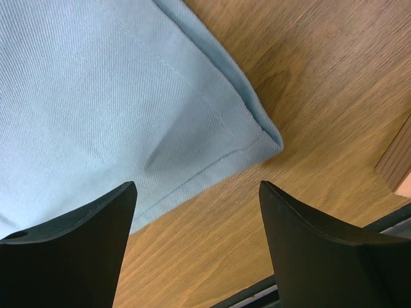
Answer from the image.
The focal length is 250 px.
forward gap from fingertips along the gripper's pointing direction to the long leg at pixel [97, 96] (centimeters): 4.8
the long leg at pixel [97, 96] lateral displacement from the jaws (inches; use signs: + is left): +2.4
